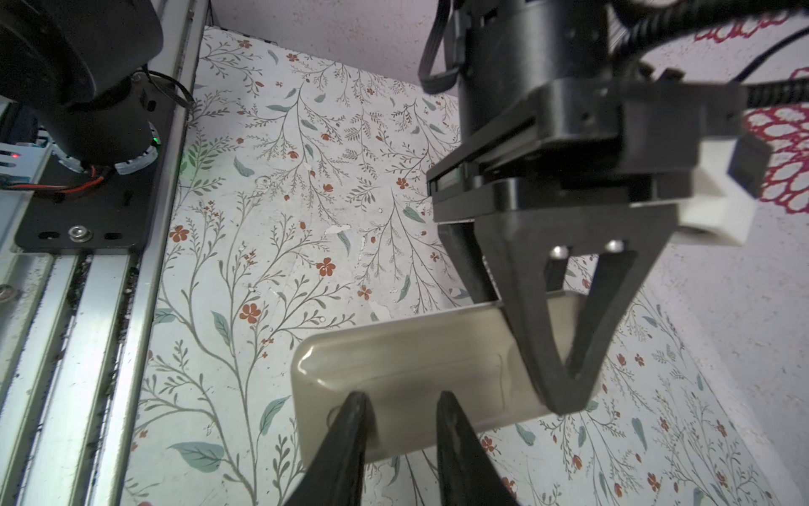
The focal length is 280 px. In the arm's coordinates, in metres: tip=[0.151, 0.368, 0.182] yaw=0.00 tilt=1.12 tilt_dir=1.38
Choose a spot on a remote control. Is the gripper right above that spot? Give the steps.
Remote control: at (416, 364)
Going straight down, the gripper lands at: (391, 410)
Gap right in the image: about 0.007 m
Gap up in the image: about 0.013 m
Image right, in the arm's axes = (cos(yaw), sin(yaw)) = (cos(0.00), sin(0.00)) = (1.000, 0.000)
Image up, in the arm's axes = (-sin(yaw), cos(yaw)) = (0.000, 1.000)
Move = gap right * image right + gap up * image up = 0.007 * (1.000, 0.000) + 0.013 * (0.000, 1.000) = (0.007, 0.013) m
New position = tip + move = (0.151, 0.368) + (0.007, 0.013) = (0.158, 0.381) m
Distance to move = sqrt(0.007^2 + 0.013^2) = 0.015 m
Lined up (within 0.02 m)? 0.015 < 0.02, so yes
